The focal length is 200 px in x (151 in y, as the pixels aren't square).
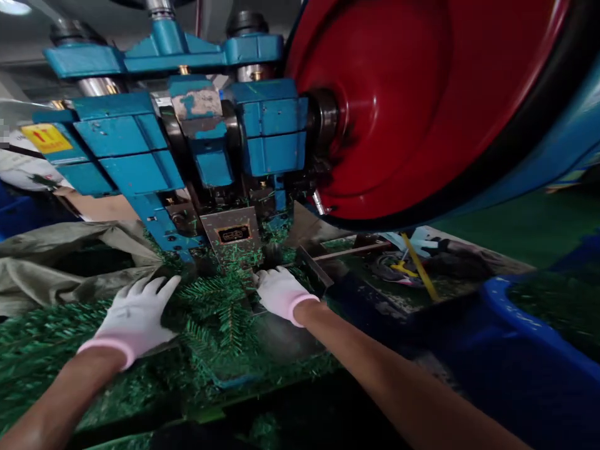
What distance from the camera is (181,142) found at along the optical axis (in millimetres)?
160

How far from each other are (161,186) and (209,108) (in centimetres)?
9.4

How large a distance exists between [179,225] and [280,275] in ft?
0.83

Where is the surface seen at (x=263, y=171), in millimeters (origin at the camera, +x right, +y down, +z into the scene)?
(-37, -72, 199)

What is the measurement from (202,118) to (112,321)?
37.0cm

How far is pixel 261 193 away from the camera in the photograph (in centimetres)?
27.9

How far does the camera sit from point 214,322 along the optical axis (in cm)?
37.6

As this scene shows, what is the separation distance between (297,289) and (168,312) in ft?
0.80

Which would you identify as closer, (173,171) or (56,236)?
(173,171)

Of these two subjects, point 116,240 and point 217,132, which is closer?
point 217,132

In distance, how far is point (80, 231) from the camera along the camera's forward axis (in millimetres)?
568

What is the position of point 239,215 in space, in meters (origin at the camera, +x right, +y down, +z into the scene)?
(-0.076, -0.015, 0.238)

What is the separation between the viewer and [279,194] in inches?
11.44

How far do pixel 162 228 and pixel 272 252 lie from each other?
0.953ft

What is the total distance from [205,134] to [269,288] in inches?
13.57

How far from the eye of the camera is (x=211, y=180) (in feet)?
0.67

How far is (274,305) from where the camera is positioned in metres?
0.35

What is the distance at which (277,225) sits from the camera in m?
0.31

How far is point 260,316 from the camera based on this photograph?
409 mm

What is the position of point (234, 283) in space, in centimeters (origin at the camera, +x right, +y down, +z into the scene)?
(-12.4, 15.0, 35.8)
